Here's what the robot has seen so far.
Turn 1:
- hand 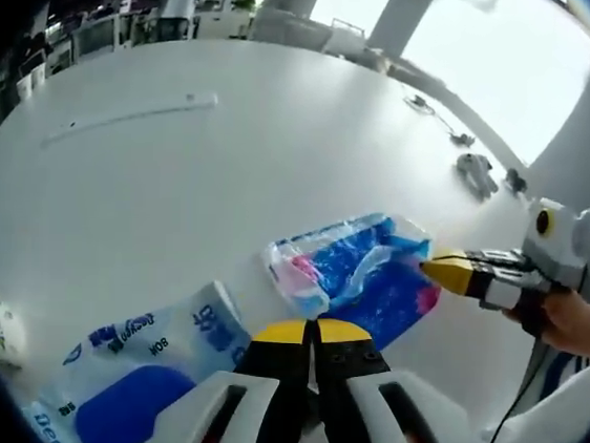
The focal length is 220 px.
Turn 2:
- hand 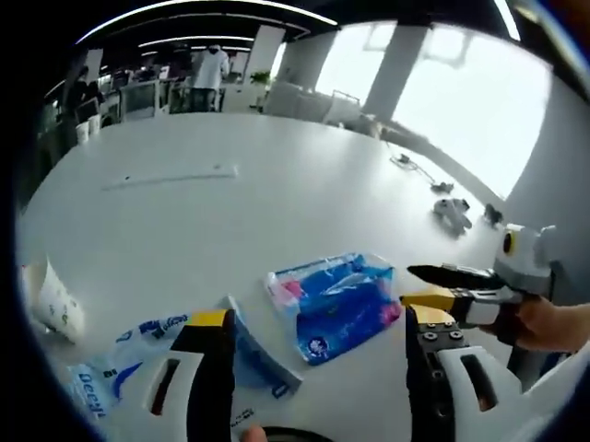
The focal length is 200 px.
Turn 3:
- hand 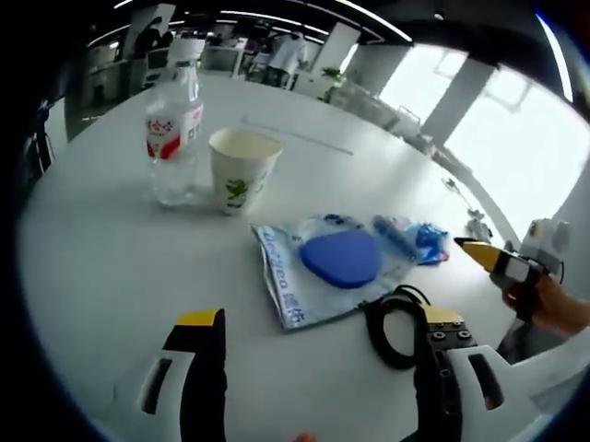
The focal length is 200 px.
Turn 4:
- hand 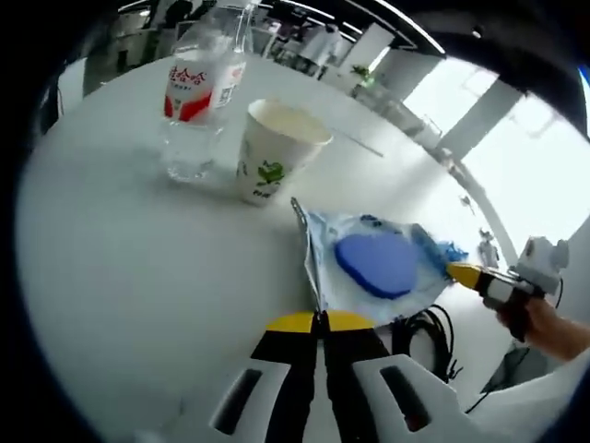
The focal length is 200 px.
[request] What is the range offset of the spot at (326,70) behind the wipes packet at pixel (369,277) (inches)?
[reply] 80.3
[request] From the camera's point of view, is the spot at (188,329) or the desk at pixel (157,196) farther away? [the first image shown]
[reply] desk at pixel (157,196)
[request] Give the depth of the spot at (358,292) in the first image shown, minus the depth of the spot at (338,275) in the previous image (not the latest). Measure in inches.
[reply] -2.2
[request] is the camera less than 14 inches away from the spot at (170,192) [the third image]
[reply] Yep
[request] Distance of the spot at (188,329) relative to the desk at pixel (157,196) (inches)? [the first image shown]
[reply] 4.5
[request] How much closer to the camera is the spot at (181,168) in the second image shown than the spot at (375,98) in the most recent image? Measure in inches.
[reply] 74.6
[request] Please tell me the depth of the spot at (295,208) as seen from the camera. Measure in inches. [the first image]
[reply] 7.9
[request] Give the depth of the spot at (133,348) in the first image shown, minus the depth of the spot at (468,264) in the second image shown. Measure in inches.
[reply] -10.6
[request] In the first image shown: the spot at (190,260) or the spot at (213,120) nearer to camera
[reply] spot at (190,260)
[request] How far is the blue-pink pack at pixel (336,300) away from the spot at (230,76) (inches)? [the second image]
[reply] 218.2
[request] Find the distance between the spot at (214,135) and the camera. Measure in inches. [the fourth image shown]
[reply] 5.2
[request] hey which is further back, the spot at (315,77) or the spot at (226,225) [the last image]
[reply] spot at (315,77)
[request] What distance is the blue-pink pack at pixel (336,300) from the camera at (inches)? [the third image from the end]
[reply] 6.9
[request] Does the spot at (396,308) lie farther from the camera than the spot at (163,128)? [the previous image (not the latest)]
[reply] Yep
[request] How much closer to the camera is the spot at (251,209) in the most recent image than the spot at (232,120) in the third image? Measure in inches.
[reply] 7.6
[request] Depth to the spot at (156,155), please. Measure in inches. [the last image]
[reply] 5.8
